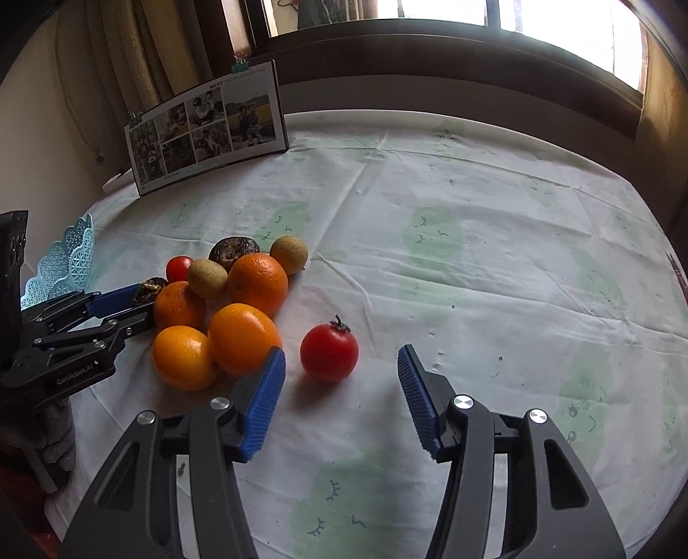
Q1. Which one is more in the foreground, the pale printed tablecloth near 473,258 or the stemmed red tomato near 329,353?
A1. The stemmed red tomato.

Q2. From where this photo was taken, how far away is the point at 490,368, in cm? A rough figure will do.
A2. Somewhere near 12cm.

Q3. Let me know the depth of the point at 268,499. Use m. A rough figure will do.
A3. Depth: 0.09m.

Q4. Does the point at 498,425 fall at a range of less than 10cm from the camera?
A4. yes

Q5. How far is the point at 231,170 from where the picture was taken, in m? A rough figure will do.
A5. Its depth is about 0.32m.

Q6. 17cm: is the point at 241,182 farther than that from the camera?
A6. yes

